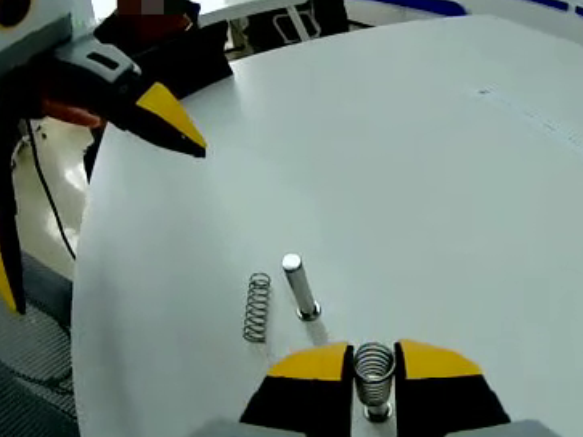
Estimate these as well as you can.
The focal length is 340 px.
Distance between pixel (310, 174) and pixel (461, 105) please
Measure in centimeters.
About 24.8 centimetres.
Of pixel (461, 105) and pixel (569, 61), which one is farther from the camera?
The more distant is pixel (569, 61).
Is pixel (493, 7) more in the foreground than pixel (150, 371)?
No.
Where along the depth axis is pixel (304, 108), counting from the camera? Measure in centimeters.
About 47.4 centimetres.
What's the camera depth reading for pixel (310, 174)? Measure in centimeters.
The depth is 35.2 centimetres.
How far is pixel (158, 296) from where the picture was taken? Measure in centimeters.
Its depth is about 27.3 centimetres.
